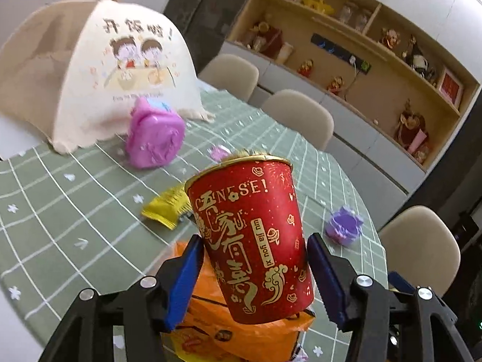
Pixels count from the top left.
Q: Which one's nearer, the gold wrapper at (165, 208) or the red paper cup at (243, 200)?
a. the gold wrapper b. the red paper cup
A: b
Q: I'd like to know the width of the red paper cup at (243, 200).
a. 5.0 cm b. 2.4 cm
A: a
